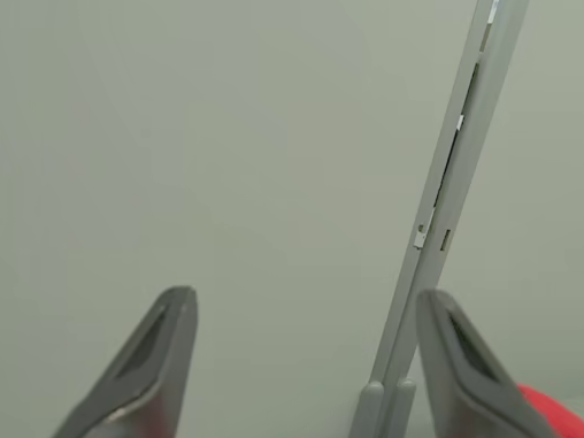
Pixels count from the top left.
Which of these two is further from the camera: the spot at x=381, y=55, the spot at x=89, y=91?
Answer:
the spot at x=381, y=55
How far back from the lens is the spot at x=437, y=82 (inches)?
Answer:
32.3 in
As seen in the photo, which lies farther from the camera: the spot at x=407, y=262 or the spot at x=138, y=213?
Answer:
the spot at x=407, y=262
What's the distance from my viewpoint to the spot at x=147, y=101 (inches)?
Answer:
26.0 in
